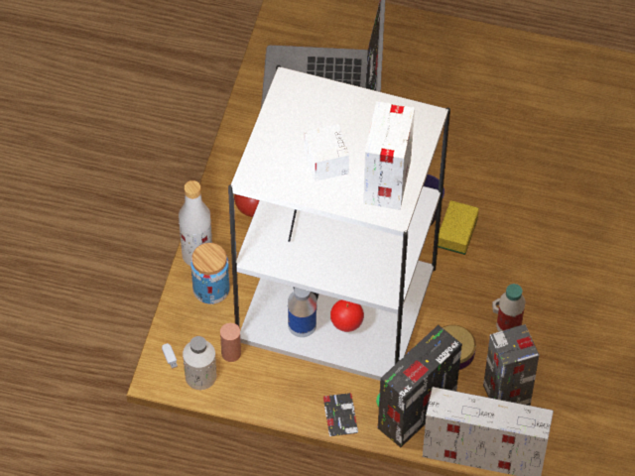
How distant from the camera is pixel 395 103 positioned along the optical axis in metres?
3.99

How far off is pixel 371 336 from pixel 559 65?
76.6cm

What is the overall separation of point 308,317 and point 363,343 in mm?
127

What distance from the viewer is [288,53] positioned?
4.69m

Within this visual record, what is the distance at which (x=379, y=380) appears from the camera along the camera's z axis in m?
4.29

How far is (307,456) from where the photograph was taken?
16.629ft

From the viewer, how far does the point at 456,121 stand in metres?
4.62

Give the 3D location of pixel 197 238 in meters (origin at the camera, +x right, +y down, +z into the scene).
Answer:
(-0.227, 0.001, 4.338)

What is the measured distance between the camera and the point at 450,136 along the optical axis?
4.59 m

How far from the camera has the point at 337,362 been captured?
429.1cm

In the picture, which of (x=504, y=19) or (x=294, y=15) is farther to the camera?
(x=504, y=19)

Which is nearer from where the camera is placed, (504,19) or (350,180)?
(350,180)

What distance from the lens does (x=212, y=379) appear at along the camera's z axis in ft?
13.99

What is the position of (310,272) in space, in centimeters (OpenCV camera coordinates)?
(-1.3, 6.1, 409.9)

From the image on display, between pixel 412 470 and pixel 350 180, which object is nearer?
pixel 350 180

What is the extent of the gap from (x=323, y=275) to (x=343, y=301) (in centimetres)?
21.1

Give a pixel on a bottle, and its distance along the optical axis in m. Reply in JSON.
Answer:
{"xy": [193, 221], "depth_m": 4.298}

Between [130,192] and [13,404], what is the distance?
622mm

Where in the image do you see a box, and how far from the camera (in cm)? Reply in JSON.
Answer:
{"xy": [417, 384], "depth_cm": 406.3}
